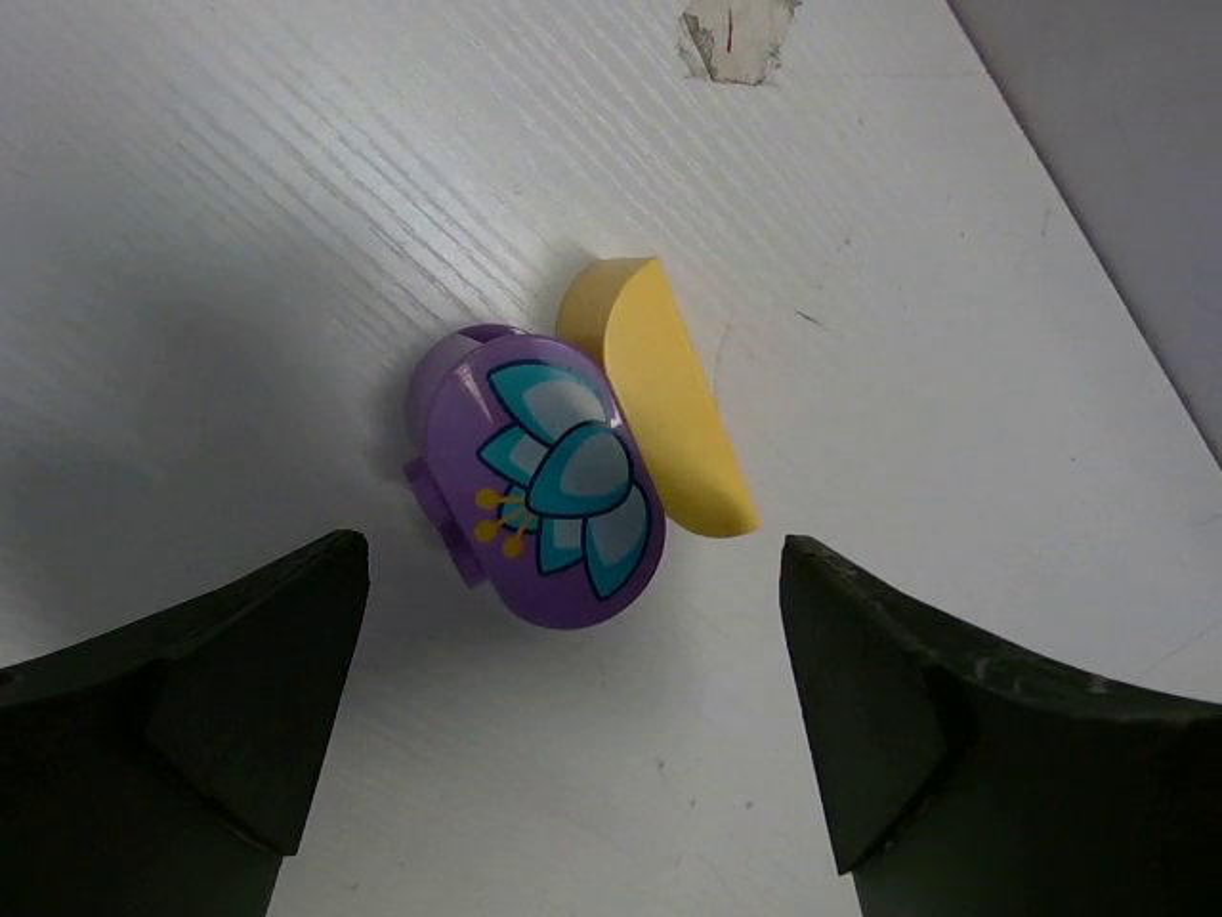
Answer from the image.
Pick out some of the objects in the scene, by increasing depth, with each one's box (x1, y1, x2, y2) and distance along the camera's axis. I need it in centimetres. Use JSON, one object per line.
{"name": "yellow half-round block", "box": [558, 258, 760, 537], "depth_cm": 14.6}
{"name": "purple plastic toy", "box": [407, 325, 666, 629], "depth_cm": 14.6}

